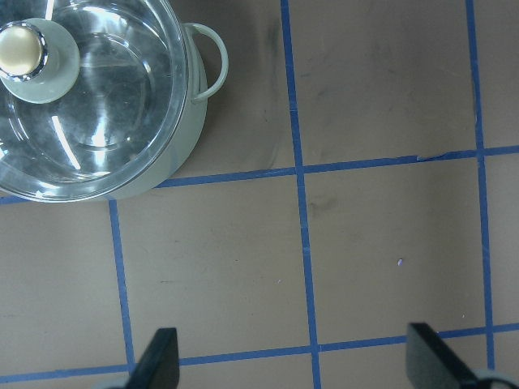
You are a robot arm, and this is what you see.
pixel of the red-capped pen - not in view
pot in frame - yes
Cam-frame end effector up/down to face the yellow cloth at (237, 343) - not in this picture
